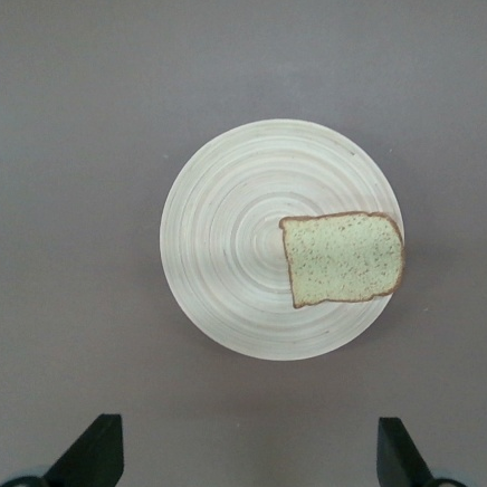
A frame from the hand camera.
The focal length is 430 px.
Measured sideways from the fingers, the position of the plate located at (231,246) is 5.1 cm left.
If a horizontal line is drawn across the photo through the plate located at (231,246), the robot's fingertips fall below it.
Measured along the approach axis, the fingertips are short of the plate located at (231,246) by 39.8 cm.
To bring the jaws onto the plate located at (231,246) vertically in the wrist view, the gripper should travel 4.7 cm up.
